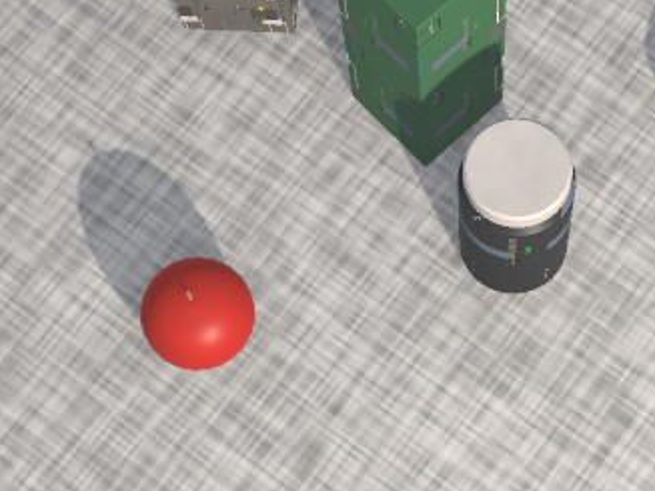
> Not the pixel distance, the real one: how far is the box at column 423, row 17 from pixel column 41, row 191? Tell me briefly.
~32 cm
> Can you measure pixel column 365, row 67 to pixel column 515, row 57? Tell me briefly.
13 cm or so.
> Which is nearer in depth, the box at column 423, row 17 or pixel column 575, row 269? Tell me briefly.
Pretty sure it's the box at column 423, row 17.
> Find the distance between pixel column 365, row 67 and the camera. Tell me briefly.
Pixel column 365, row 67 sits about 121 cm away.
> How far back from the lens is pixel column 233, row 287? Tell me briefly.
Pixel column 233, row 287 sits about 119 cm away.
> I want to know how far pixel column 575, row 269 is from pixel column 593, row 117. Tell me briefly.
About 10 cm.
